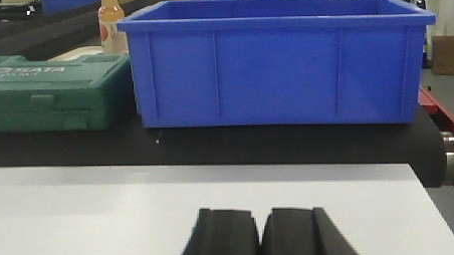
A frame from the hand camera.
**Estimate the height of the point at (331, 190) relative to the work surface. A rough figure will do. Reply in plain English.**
Its height is 0 mm.

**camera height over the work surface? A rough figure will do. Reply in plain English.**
It's 307 mm up.

